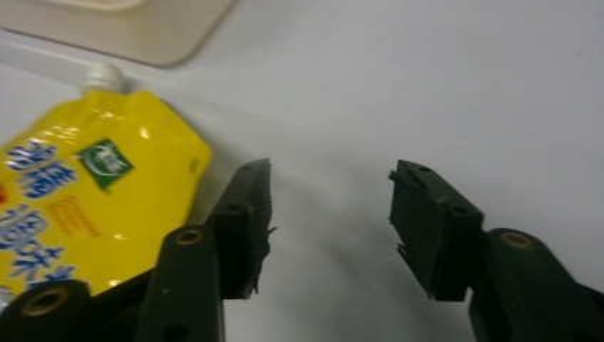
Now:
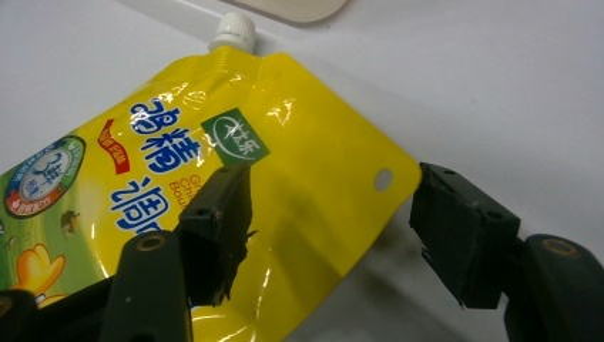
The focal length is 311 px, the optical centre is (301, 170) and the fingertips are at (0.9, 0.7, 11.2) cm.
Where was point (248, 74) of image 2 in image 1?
[117, 110]
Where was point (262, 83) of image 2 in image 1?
[129, 116]
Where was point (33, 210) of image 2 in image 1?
out of view
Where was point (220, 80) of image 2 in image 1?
[92, 118]
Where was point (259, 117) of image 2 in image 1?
[127, 143]
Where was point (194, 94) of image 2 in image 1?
[69, 132]
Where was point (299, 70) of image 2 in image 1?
[156, 101]
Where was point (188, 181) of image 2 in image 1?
[66, 202]
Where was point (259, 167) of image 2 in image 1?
[127, 180]
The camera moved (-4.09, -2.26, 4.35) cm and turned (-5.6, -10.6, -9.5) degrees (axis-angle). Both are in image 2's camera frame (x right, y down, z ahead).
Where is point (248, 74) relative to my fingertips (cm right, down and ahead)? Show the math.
Match in image 1: (117, 110)
Lens distortion: small
Without the rotation = (117, 110) rotated by (5.6, 10.6, 9.5) degrees = (198, 61)
Disparity in x = 198 − 248 = -50 px
Pixels from centre = 198 − 301 = -103 px
Depth = (focal length × move right − pixels from centre × move ahead) / disparity = (311 × (-4.09) − (-103) × 4.35) / (-50) = (-1271.99 − (-448.05)) / (-50) = -823.94 / (-50) = 16.5 cm
Right of the camera = (x − centre x) × depth / focal length = (248 − 301) × 16.5 / 311 = -2.8 cm
Down from the camera = (y − centre y) × depth / focal length = (74 − 170) × 16.5 / 311 = -5.1 cm
Offset = (right, down, depth) − fingertips = (-2.8, -5.1, 16.5) − (0.9, 0.7, 11.2) = (-3.7, -5.8, 5.3) cm
Would closing now pinch that exact spot? no
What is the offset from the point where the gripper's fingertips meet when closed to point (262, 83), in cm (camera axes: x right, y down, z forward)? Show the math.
Match in image 1: (129, 116)
Lens distortion: small
Without the rotation = (129, 116) rotated by (5.6, 10.6, 9.5) degrees = (207, 68)
Disparity in x = 207 − 262 = -55 px
Pixels from centre = 207 − 301 = -94 px
Depth = (focal length × move right − pixels from centre × move ahead) / disparity = (311 × (-4.09) − (-94) × 4.35) / (-55) = (-1271.99 − (-408.9)) / (-55) = -863.09 / (-55) = 15.7 cm
Right of the camera = (x − centre x) × depth / focal length = (262 − 301) × 15.7 / 311 = -2.0 cm
Down from the camera = (y − centre y) × depth / focal length = (83 − 170) × 15.7 / 311 = -4.4 cm
Offset = (right, down, depth) − fingertips = (-2.0, -4.4, 15.7) − (0.9, 0.7, 11.2) = (-2.9, -5.1, 4.5) cm
Would closing now pinch that exact spot? no
